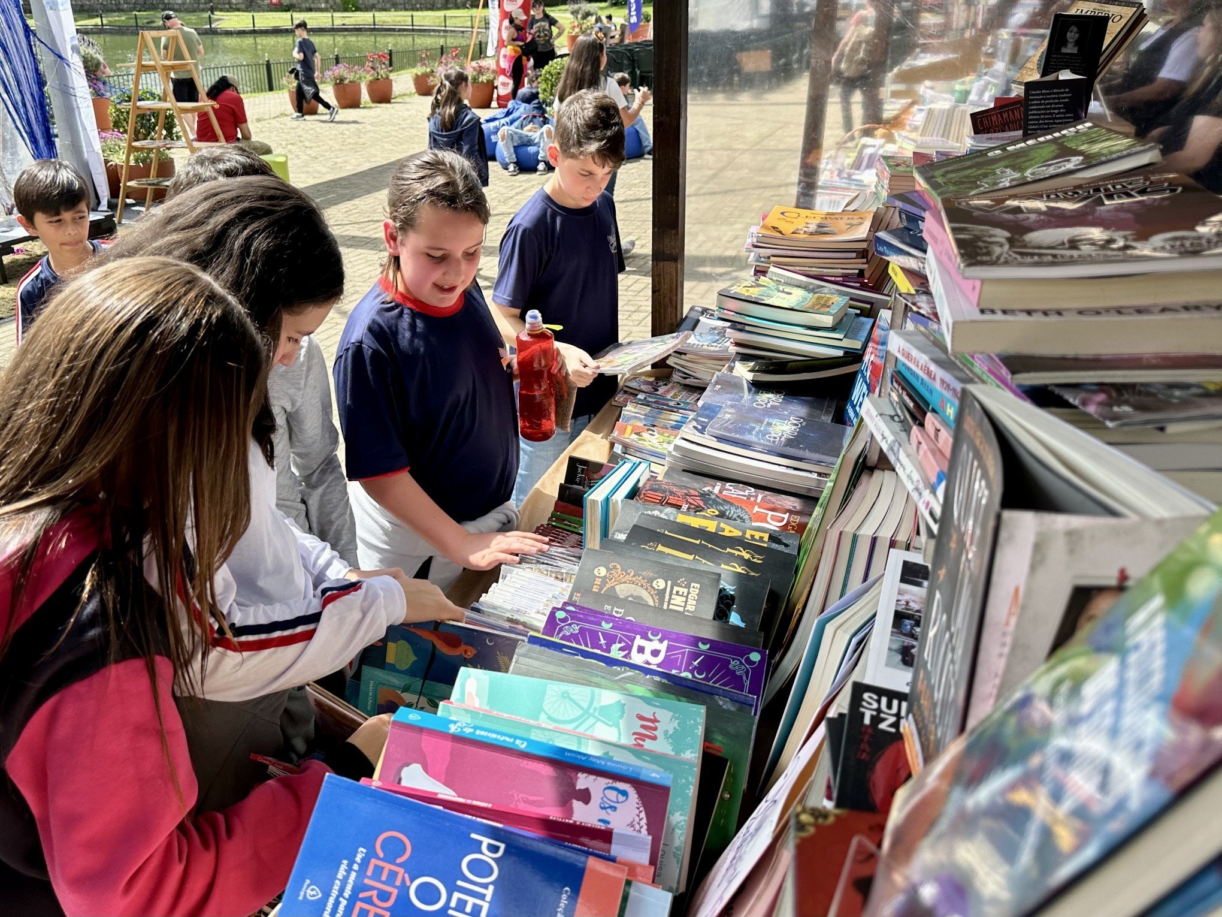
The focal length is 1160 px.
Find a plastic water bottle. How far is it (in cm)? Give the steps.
Location: (535, 380)
Endpoints: (535, 310), (537, 442)
Size in the image = sqrt((537 - 535)^2 + (442 - 310)^2) = 132 px
Real size: about 22.8 cm
Depth = focal length * real size / size in the image = 1160 * 22.8 / 132 = 200.4 cm
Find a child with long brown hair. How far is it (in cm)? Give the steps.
Location: (429, 389)
Endpoints: (425, 154), (440, 584)
Size in the image = sqrt((440 - 425)^2 + (584 - 154)^2) = 430 px
Real size: about 64.4 cm
Depth = focal length * real size / size in the image = 1160 * 64.4 / 430 = 173.7 cm
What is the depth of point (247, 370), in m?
1.107
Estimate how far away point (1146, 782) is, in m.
0.626
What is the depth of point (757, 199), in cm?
263.8
